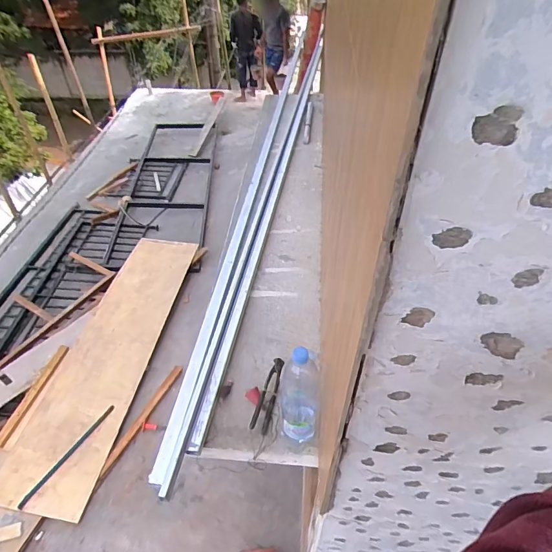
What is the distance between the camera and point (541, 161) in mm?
279

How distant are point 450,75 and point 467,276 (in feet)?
0.58

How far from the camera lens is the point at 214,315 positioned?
1297 millimetres

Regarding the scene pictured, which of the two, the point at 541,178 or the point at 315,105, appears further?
the point at 315,105

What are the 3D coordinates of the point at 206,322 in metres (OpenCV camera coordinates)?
(-0.221, 0.147, 1.277)

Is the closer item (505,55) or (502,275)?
(505,55)

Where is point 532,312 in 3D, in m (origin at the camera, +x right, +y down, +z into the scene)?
(0.243, 0.035, 0.381)

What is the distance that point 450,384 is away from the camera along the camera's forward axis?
47.8 cm

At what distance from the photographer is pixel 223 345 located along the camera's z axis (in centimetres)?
121.7

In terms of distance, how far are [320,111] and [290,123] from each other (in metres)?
0.25

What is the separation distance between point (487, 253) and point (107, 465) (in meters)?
2.78

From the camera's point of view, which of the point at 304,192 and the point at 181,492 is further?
the point at 181,492

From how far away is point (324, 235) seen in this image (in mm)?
1517

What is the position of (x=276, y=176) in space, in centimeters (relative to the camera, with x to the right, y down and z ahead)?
(0.1, -46.2, 186.1)

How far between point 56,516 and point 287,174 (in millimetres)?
2333

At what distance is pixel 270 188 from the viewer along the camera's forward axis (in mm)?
1789

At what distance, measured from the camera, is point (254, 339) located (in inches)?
48.77

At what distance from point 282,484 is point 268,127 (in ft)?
6.86

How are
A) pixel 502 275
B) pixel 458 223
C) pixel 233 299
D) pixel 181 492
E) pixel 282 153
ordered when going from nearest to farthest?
1. pixel 458 223
2. pixel 502 275
3. pixel 233 299
4. pixel 282 153
5. pixel 181 492

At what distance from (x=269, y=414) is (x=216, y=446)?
6.25 inches

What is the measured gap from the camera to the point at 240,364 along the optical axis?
1172 millimetres

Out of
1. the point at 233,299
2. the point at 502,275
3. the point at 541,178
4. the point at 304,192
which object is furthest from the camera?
the point at 304,192

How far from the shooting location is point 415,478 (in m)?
0.69
